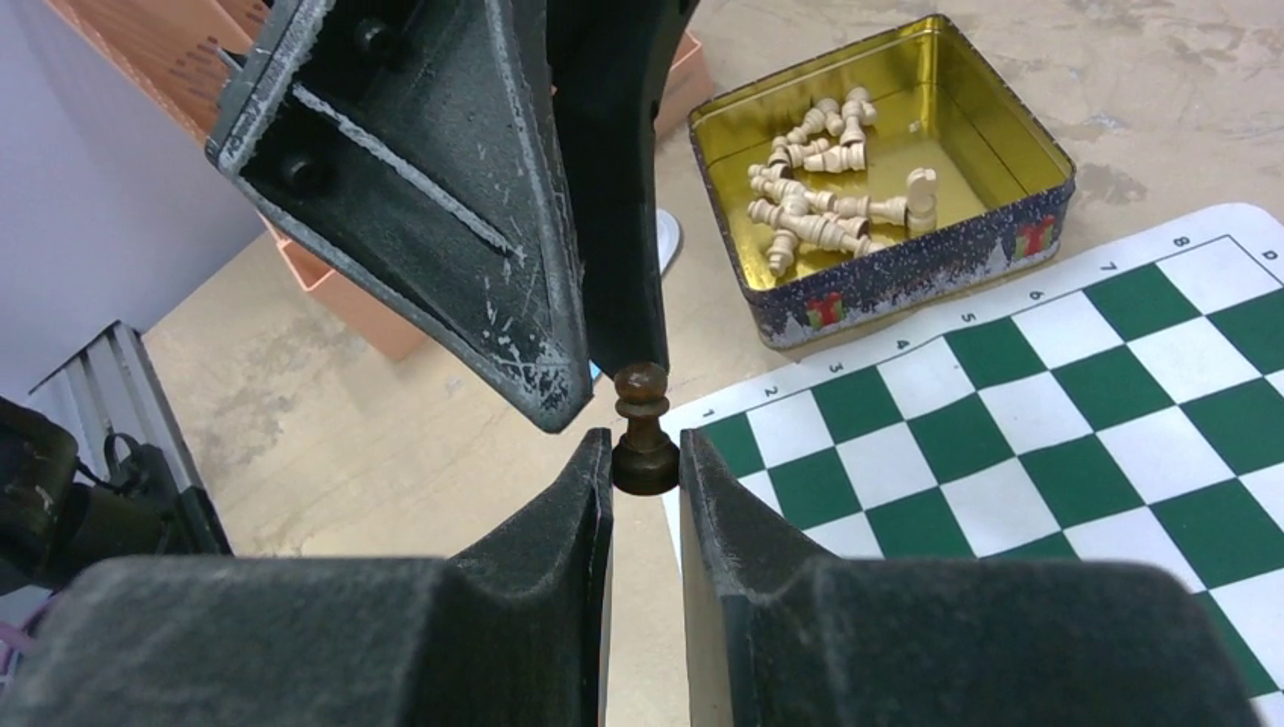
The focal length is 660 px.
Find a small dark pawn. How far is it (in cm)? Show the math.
Position in the image: (644, 455)
Edge pixels: (645, 364), (645, 494)
Size in the image = 494 - 364 = 130 px
Real size ~ 2.7 cm
Depth = focal length * real size / size in the image = 660 * 2.7 / 130 = 13.7 cm
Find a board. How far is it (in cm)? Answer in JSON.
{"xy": [1045, 423], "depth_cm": 30.9}
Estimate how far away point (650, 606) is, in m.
0.326
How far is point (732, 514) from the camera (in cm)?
9.3
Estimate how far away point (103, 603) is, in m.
0.033
